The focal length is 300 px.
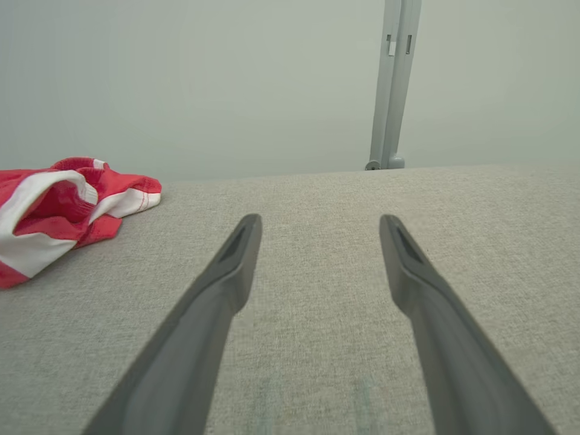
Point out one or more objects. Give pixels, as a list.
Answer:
- grey metal post [393, 84]

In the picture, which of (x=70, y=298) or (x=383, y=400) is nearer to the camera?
(x=383, y=400)

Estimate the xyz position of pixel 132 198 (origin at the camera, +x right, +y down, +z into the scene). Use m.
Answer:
(-0.148, -0.018, 0.286)

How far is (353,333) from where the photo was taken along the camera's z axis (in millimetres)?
173

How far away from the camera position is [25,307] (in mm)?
202

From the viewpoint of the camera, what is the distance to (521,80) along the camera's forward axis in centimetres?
52.7

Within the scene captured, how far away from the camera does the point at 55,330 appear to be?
7.33 inches

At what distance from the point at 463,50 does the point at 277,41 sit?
33.4 centimetres

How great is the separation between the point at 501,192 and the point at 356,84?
34.0cm

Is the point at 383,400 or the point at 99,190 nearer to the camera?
the point at 383,400

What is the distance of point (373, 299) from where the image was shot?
19.1 cm

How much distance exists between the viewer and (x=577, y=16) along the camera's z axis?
1.523ft

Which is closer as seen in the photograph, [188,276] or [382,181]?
[188,276]

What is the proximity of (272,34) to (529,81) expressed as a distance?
50.5cm

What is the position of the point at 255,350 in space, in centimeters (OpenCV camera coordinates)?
(-1.9, 7.5, 16.9)

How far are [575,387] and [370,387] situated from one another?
0.11m

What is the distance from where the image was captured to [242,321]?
184mm

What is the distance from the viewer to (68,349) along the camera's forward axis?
0.575 feet
